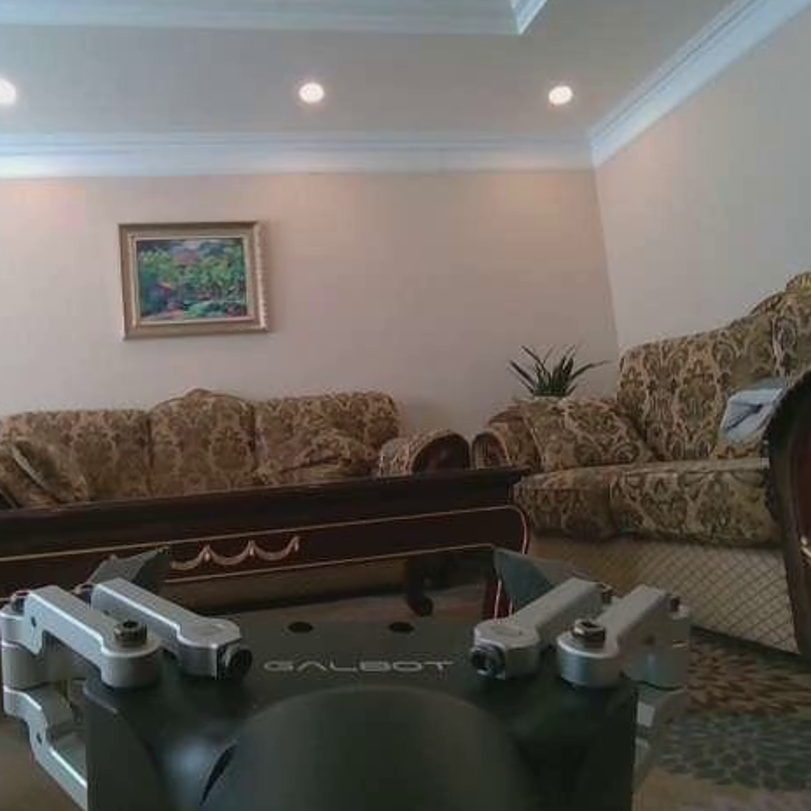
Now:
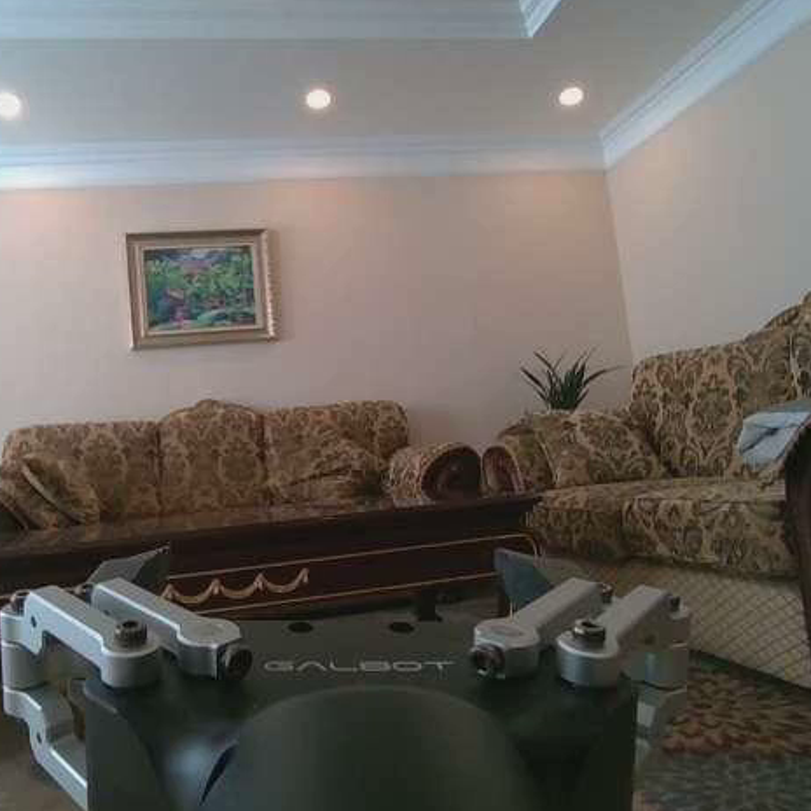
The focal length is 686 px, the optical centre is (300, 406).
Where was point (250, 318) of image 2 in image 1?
[242, 310]
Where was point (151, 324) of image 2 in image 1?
[142, 314]
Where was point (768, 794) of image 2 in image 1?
[750, 742]
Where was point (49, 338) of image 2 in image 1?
[40, 326]
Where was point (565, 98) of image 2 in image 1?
[554, 97]
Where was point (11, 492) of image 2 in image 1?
[0, 475]
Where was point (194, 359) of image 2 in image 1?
[186, 349]
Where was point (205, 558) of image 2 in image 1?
[195, 526]
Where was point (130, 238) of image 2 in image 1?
[122, 228]
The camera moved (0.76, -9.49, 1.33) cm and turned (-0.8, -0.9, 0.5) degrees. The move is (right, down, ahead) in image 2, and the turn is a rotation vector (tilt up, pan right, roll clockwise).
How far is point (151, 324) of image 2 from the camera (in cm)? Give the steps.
Match in image 1: (142, 314)
Lens distortion: small
Corrected for the turn = (142, 314) rotated by (0.8, 0.9, -0.5) degrees = (152, 306)
Parallax in y = 306 - 324 = -18 px
Pixels from centre = 306 - 406 = -100 px
Depth = (focal length · move down - pixels from centre · move ahead) / parallax = (686 · (-9.49) - (-100) · 1.33) / (-18) = (-6510.14 - (-133)) / (-18) = -6377.14 / (-18) = 354.3 cm
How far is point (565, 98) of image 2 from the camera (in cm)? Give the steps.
Match in image 1: (554, 97)
Lens distortion: small
Corrected for the turn = (554, 97) rotated by (0.8, 0.9, -0.5) degrees = (565, 81)
Parallax in y = 81 - 98 = -17 px
Pixels from centre = 81 - 406 = -325 px
Depth = (focal length · move down - pixels from centre · move ahead) / parallax = (686 · (-9.49) - (-325) · 1.33) / (-17) = (-6510.14 - (-432.25)) / (-17) = -6077.89 / (-17) = 357.5 cm
